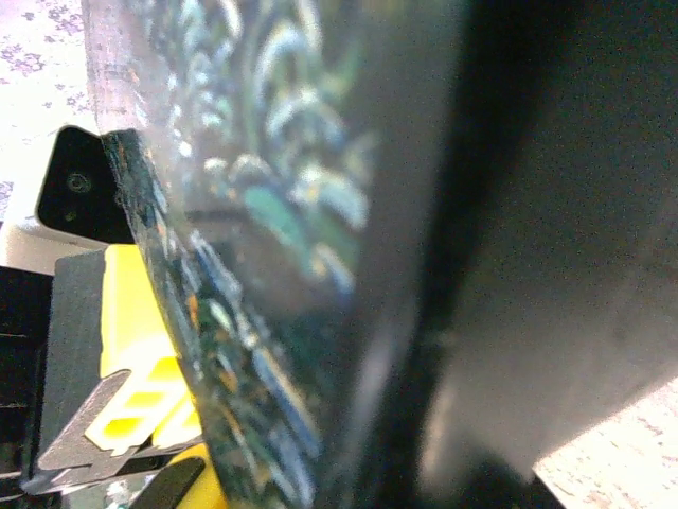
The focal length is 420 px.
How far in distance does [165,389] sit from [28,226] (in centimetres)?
9.3

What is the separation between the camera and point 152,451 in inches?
5.10

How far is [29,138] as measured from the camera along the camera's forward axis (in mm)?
595

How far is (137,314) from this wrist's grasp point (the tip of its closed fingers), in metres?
0.055

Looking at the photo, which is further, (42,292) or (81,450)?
(42,292)

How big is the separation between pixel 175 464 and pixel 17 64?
0.730 m

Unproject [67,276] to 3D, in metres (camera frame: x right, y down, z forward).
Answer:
(-0.080, 0.006, 0.120)

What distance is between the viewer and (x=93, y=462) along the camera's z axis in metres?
0.113

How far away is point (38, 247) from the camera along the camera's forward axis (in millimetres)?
157

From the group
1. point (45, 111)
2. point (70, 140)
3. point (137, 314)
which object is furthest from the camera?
point (45, 111)

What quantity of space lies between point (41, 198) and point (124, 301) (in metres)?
0.080

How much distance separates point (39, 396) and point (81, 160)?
0.284 feet

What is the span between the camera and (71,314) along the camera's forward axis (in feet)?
0.369

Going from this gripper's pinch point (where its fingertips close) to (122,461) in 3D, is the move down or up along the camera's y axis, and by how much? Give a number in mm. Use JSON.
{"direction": "down", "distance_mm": 26}

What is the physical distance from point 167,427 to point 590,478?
0.122 metres

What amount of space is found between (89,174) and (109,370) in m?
0.099

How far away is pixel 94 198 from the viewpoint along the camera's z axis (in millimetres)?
162

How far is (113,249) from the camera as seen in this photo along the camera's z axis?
10.8 centimetres

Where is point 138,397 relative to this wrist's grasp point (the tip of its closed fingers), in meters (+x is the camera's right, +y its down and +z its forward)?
(-0.053, 0.001, 0.012)

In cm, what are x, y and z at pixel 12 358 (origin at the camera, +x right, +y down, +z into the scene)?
(-10.0, 3.2, 12.4)

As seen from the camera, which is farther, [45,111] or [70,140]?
[45,111]

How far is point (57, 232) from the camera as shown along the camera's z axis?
15.3 cm

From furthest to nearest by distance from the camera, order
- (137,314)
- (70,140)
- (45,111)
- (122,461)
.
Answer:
(45,111)
(70,140)
(122,461)
(137,314)

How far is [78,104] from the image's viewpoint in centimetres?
61.8

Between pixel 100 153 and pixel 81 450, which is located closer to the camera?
pixel 81 450

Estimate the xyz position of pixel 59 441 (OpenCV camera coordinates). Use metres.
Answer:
(-0.069, 0.046, 0.100)
